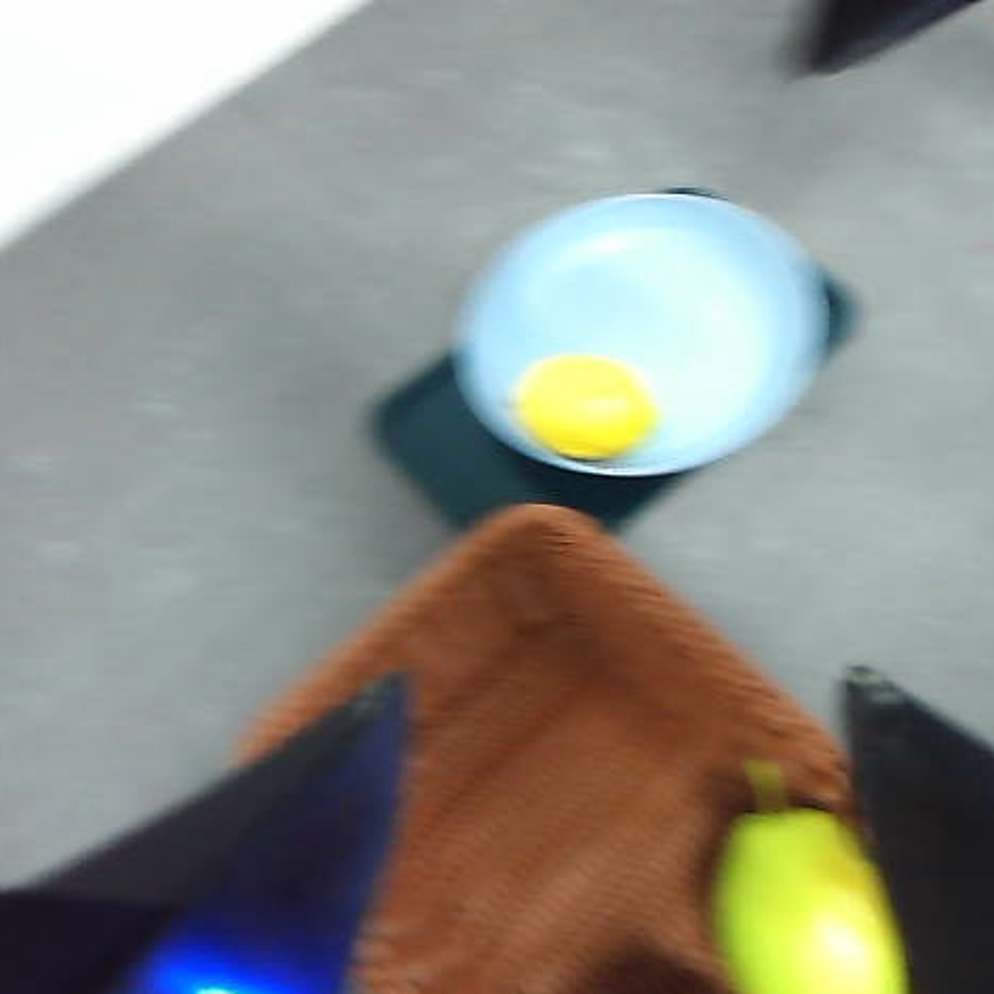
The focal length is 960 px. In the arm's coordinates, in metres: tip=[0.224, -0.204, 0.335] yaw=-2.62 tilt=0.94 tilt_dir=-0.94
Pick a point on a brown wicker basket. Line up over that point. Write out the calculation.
Brown wicker basket: pixel (547, 720)
Going straight down, the gripper lands at: (734, 975)
Gap right in the image ≈ -0.085 m
Gap up in the image ≈ 0.119 m
Image right, in the arm's axes = (cos(yaw), sin(yaw)) = (cos(-2.62), sin(-2.62)) = (-0.867, -0.498)
Image up, in the arm's axes = (-sin(yaw), cos(yaw)) = (0.498, -0.867)
Move = gap right × image right + gap up × image up = -0.085 × (-0.867, -0.498) + 0.119 × (0.498, -0.867) = (0.133, -0.061) m
Goal = tip + move = (0.224, -0.204) + (0.133, -0.061) = (0.357, -0.265) m
Distance to move = √(0.133² + (-0.061)²) = 0.146 m
Already lined up (within 0.02 m)? 0.146 ≥ 0.02, so no
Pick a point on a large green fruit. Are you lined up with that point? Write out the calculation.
Large green fruit: pixel (813, 921)
Going straight down, the gripper lands at: (734, 975)
Gap right in the image ≈ 0.030 m
Gap up in the image ≈ 0.014 m
Image right, in the arm's axes = (cos(yaw), sin(yaw)) = (cos(-2.62), sin(-2.62)) = (-0.867, -0.498)
Image up, in the arm's axes = (-sin(yaw), cos(yaw)) = (0.498, -0.867)
Move = gap right × image right + gap up × image up = 0.030 × (-0.867, -0.498) + 0.014 × (0.498, -0.867) = (-0.019, -0.027) m
Goal = tip + move = (0.224, -0.204) + (-0.019, -0.027) = (0.205, -0.231) m
Distance to move = √((-0.019)² + (-0.027)²) = 0.033 m
Lined up (within 0.02 m)? 0.033 ≥ 0.02, so no
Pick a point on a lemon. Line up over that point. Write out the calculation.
Lemon: pixel (585, 408)
Going straight down, the gripper lands at: (734, 975)
Gap right in the image ≈ -0.059 m
Gap up in the image ≈ 0.265 m
Image right, in the arm's axes = (cos(yaw), sin(yaw)) = (cos(-2.62), sin(-2.62)) = (-0.867, -0.498)
Image up, in the arm's axes = (-sin(yaw), cos(yaw)) = (0.498, -0.867)
Move = gap right × image right + gap up × image up = -0.059 × (-0.867, -0.498) + 0.265 × (0.498, -0.867) = (0.183, -0.200) m
Goal = tip + move = (0.224, -0.204) + (0.183, -0.200) = (0.407, -0.404) m
Distance to move = √(0.183² + (-0.200)²) = 0.271 m
Already lined up (within 0.02 m)? 0.271 ≥ 0.02, so no
